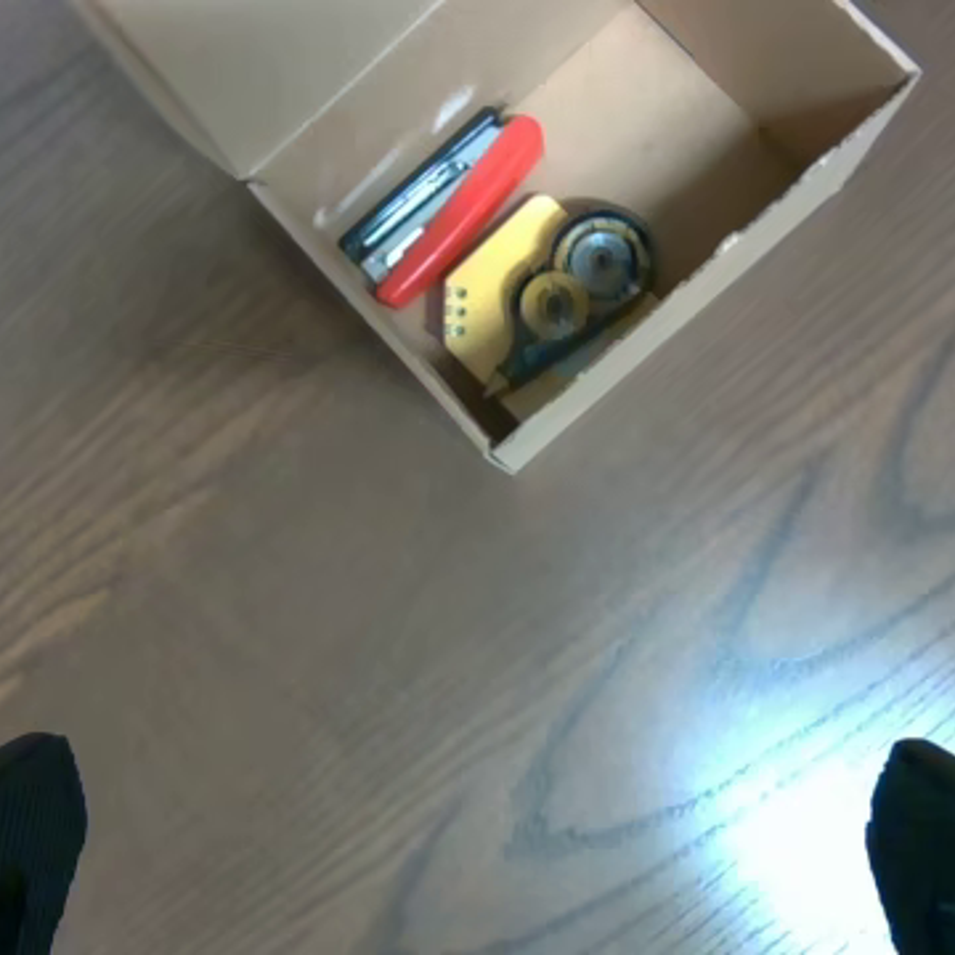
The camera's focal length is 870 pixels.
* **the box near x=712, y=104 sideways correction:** right by 11.0 cm
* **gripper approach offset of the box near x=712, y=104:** 35.0 cm
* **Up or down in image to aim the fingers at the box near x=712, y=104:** up
